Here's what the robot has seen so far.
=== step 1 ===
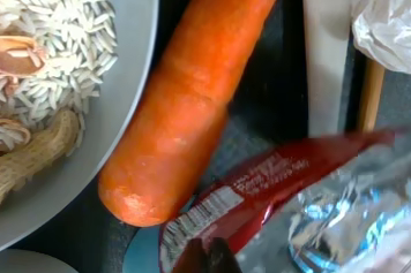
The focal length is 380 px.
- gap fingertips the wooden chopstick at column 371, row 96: 4.2 inches
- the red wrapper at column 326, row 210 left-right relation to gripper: Right
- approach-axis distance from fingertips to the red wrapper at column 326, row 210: 0.6 inches
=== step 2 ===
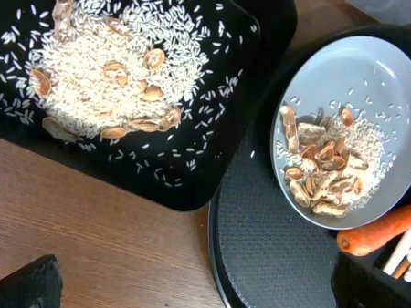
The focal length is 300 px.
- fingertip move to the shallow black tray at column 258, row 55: Right 2.1 inches; up 1.7 inches; forward 8.3 inches
